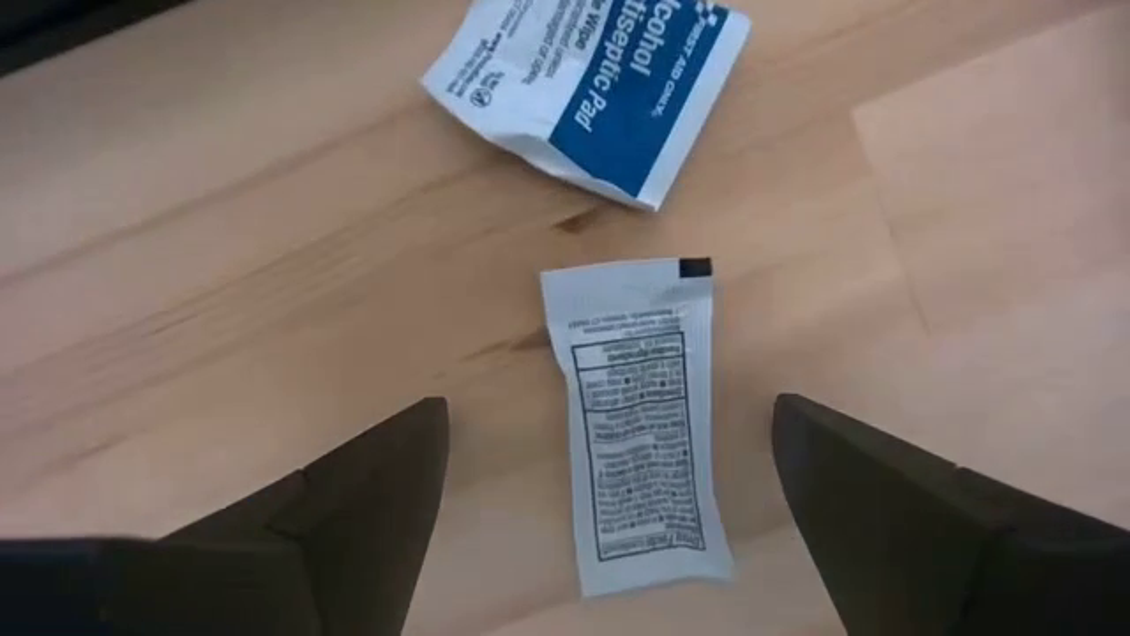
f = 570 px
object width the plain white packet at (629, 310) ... 2.7cm
